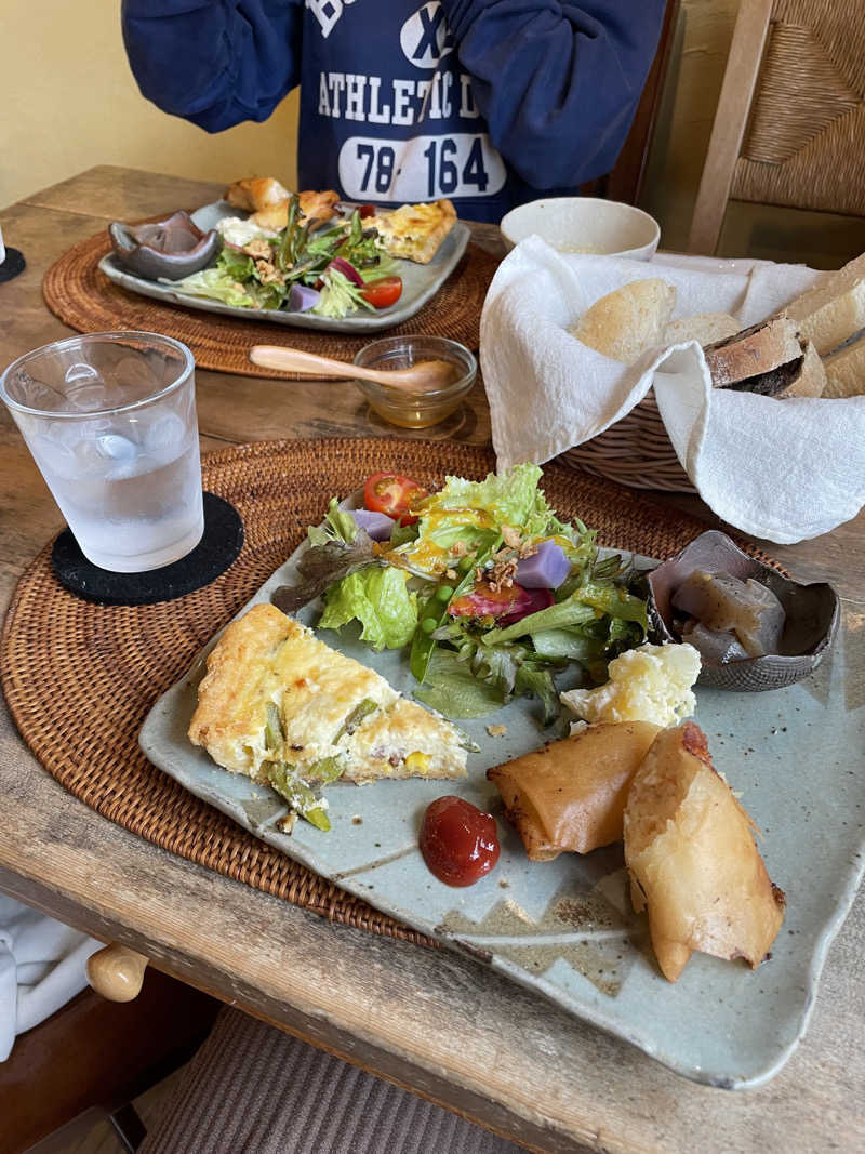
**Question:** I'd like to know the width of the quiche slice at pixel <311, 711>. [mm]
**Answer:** 60 mm.

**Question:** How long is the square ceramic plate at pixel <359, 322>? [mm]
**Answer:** 240 mm.

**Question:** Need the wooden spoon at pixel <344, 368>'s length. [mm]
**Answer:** 120 mm.

